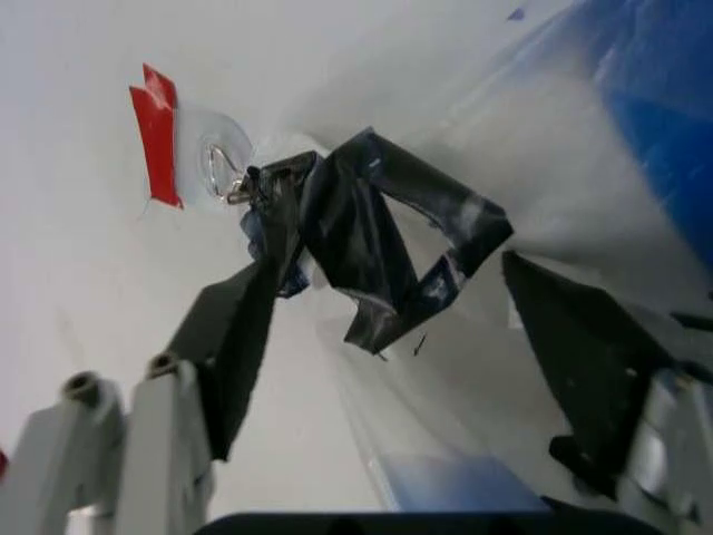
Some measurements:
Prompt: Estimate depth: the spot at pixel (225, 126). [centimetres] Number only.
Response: 18.0

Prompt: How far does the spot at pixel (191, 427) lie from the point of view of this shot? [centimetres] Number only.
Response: 7.6

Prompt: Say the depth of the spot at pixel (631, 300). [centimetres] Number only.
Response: 11.8

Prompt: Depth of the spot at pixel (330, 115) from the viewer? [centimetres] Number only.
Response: 15.2

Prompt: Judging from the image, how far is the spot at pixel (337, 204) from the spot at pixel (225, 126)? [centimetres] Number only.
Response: 9.0

